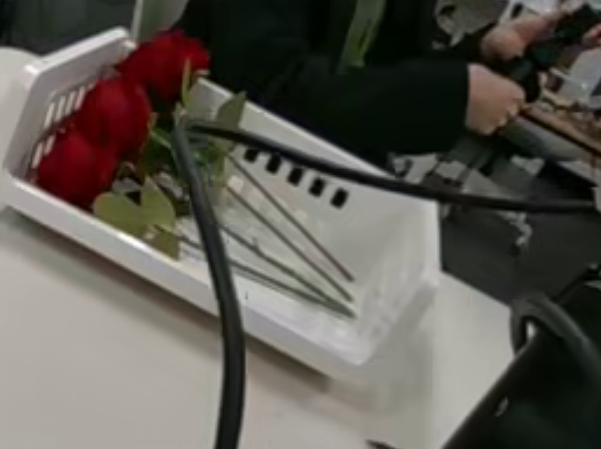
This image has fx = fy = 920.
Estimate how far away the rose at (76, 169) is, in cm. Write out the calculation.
Actual span ≈ 5.7 cm
Edges: (49, 152), (106, 188)
Span in pixels = sqrt((106 - 49)^2 + (188 - 152)^2) = 67 px
Distance from the camera = focal length * actual span / span in pixels = 920 * 5.7 / 67 = 78.3 cm
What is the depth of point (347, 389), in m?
0.760
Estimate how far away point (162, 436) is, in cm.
60.2
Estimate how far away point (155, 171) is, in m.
0.861
